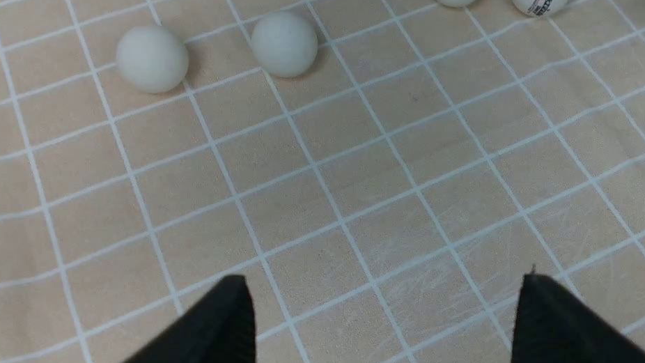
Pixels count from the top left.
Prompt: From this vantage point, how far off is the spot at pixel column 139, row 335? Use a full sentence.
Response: Seen from the camera, the spot at pixel column 139, row 335 lies at a depth of 12.7 inches.

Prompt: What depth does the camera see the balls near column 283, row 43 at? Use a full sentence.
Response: The balls near column 283, row 43 has a depth from the camera of 14.4 inches.

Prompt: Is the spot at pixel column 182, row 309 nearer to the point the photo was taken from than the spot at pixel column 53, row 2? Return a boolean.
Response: True

